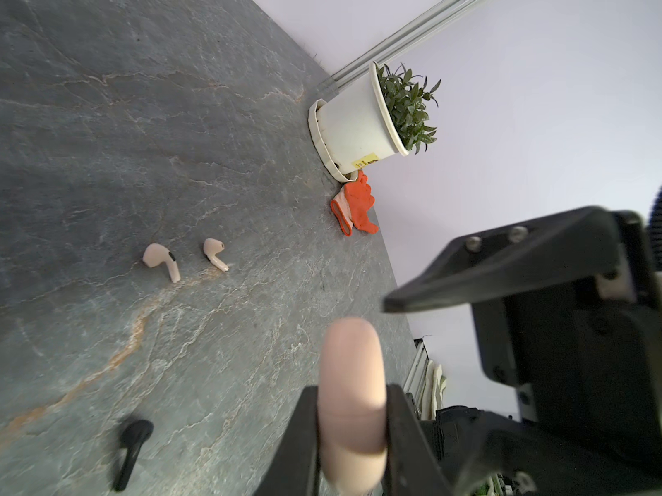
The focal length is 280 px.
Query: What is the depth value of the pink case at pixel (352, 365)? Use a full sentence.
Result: The z-distance from the camera to the pink case at pixel (352, 365) is 7.9 centimeters.
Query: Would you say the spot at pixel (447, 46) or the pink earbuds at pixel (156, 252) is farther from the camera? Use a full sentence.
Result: For the spot at pixel (447, 46) versus the pink earbuds at pixel (156, 252), the deeper object is the spot at pixel (447, 46).
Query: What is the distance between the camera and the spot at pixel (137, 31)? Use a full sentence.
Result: The camera is separated from the spot at pixel (137, 31) by 26.3 centimeters.
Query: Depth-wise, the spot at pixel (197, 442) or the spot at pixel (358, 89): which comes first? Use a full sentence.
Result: For the spot at pixel (197, 442) versus the spot at pixel (358, 89), closer to the camera is the spot at pixel (197, 442).
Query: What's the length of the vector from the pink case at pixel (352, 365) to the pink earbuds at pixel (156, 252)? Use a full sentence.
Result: A straight line from the pink case at pixel (352, 365) to the pink earbuds at pixel (156, 252) would be 19.3 centimeters long.
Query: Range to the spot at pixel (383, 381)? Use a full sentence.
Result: Relative to the camera, the spot at pixel (383, 381) sits at a depth of 8.2 centimeters.
